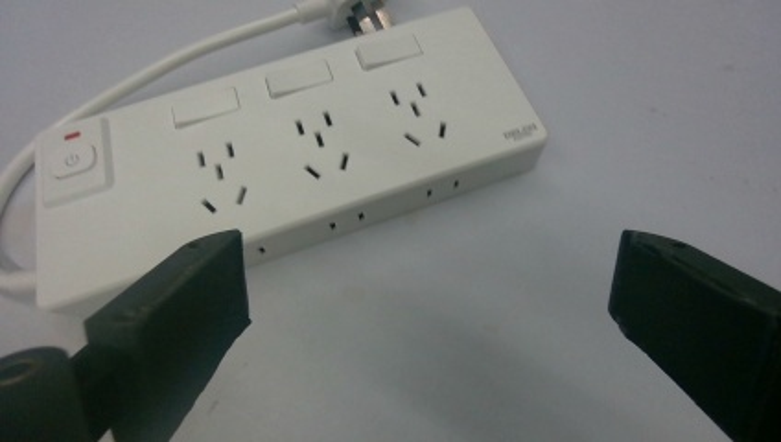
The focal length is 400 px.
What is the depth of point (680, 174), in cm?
18.6
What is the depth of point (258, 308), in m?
0.170
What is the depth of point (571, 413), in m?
0.150
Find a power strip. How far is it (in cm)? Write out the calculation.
Position in the image: (295, 157)
Edges: (35, 232), (518, 86)
Span in the image = sqrt((518 - 35)**2 + (232 - 86)**2) = 505 px
True span ~ 21.1 cm
Distance from the camera = focal length * true span / span in the image = 400 * 21.1 / 505 = 16.7 cm
